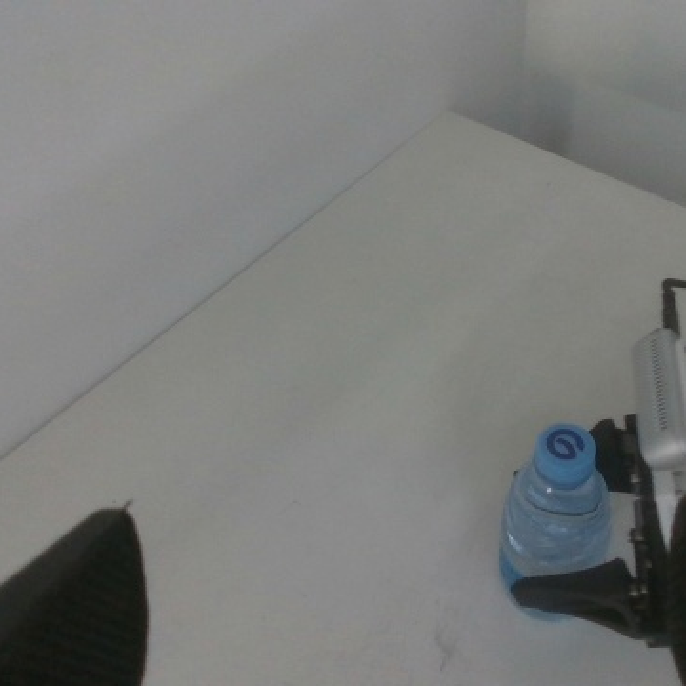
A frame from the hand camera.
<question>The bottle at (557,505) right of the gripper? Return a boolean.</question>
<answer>true</answer>
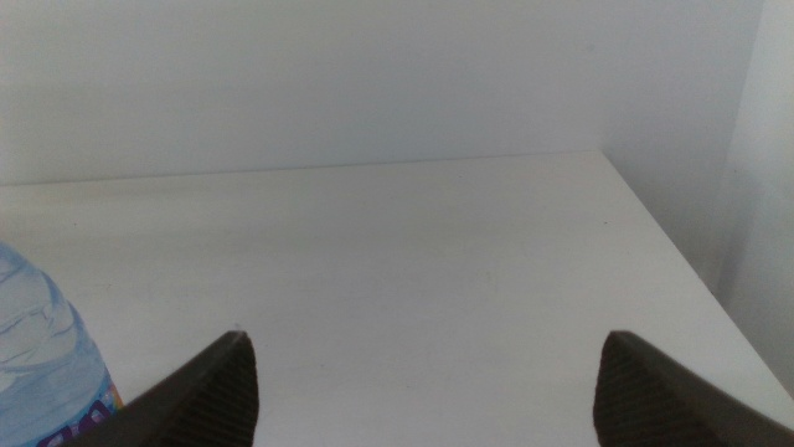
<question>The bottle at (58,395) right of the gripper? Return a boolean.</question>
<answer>false</answer>
